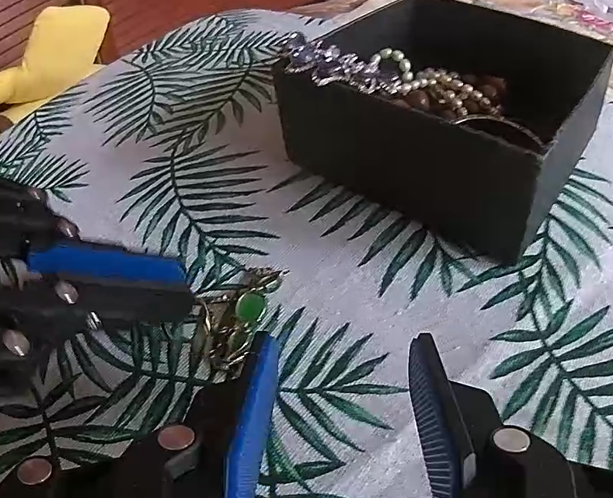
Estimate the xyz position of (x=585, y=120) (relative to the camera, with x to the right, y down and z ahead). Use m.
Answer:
(0.124, -0.057, 0.182)

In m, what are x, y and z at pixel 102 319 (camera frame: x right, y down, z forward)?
(-0.067, 0.023, 0.145)

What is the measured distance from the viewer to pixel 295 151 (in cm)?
23.2

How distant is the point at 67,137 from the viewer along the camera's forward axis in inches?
11.96

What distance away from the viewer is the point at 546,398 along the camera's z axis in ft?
0.46

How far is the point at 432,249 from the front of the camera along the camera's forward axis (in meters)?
0.19

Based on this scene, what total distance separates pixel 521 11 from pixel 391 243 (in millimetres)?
1181

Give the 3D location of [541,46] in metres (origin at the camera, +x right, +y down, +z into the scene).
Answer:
(0.125, -0.109, 0.219)

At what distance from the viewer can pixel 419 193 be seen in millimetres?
189

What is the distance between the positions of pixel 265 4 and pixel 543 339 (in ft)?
3.87

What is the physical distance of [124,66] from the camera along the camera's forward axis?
1.216 ft

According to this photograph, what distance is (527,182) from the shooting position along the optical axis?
0.15 metres

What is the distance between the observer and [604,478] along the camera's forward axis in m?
0.07

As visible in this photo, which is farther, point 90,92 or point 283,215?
point 90,92

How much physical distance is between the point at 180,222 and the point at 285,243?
55mm

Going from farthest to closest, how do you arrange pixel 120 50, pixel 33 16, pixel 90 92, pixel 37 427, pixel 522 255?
pixel 120 50
pixel 33 16
pixel 90 92
pixel 522 255
pixel 37 427

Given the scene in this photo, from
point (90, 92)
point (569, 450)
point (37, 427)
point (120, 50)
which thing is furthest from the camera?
point (120, 50)

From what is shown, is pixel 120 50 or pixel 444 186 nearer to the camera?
pixel 444 186

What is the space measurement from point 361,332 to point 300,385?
30mm

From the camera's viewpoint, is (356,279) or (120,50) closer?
(356,279)

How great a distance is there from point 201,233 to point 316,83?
0.09 m

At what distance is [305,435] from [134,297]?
7.2 centimetres

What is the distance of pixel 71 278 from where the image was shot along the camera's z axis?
0.14 meters
